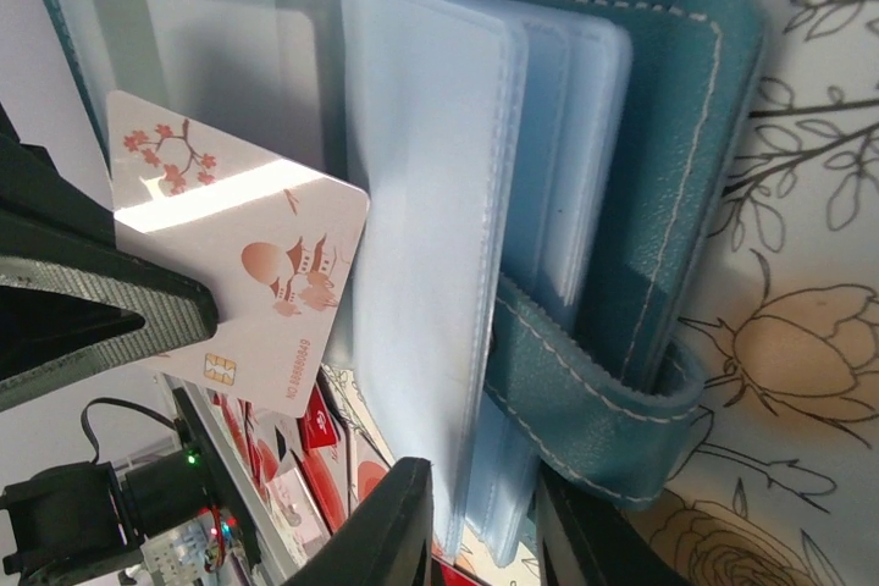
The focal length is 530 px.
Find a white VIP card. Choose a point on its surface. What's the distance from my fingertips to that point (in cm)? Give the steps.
Where the fingertips would meet: pixel (491, 484), depth ≈ 9.5 cm
White VIP card: pixel (239, 219), depth ≈ 11.6 cm
Ahead = object depth − fingertip depth = 11.6 − 9.5 = 2.1 cm
Right of the fingertips ≈ -5.6 cm
Down from the fingertips ≈ -5.1 cm
Distance = √(ahead² + right² + down²) = √(2.1² + (-5.6)² + (-5.1)²) = 7.9 cm
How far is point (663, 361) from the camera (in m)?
0.071
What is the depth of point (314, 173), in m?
0.106
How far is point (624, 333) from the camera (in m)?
0.071
